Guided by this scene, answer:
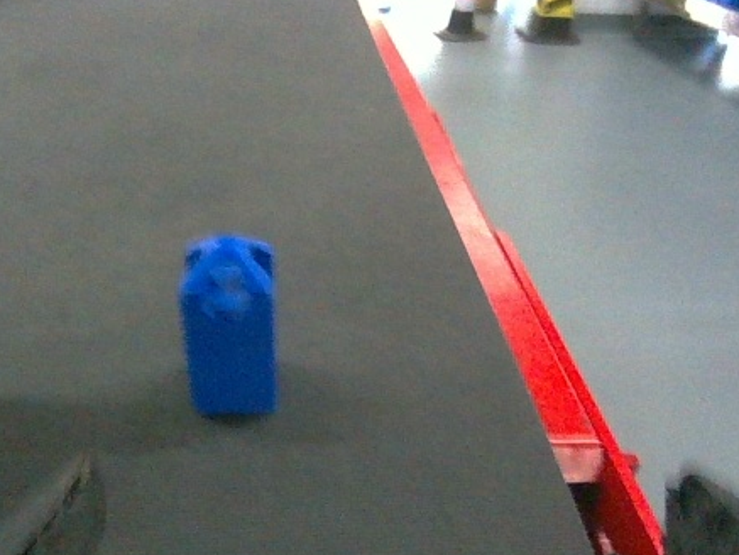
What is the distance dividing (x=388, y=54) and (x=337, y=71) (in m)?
0.099

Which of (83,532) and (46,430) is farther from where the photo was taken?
(46,430)

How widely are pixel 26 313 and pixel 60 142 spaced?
278 millimetres

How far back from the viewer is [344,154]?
0.651 metres

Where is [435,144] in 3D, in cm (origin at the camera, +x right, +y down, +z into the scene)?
(6.4, -13.2, 69.1)

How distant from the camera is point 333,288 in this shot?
0.462 m

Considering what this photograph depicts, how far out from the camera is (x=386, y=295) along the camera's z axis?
45.8 cm

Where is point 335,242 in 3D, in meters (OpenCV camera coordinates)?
(-0.026, -0.026, 0.514)

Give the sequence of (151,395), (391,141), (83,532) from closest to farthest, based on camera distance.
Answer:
(83,532) → (151,395) → (391,141)

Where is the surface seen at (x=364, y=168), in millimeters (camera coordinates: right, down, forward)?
(-6, -99, 627)

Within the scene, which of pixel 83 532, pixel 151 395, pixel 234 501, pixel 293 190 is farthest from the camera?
pixel 293 190

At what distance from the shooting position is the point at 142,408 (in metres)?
0.351

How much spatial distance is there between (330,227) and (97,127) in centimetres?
30.1

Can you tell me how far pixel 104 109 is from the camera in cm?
71.1

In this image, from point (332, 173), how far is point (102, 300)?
256 millimetres

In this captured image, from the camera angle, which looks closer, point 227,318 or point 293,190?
point 227,318

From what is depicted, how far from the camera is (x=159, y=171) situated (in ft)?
1.962

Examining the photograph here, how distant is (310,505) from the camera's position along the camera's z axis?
30.9 centimetres

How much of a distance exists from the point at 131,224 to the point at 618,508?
38.9cm

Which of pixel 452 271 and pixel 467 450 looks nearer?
pixel 467 450

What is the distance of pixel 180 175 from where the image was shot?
0.594 metres

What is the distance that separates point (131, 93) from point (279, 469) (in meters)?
0.569

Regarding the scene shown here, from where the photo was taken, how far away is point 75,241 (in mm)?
491
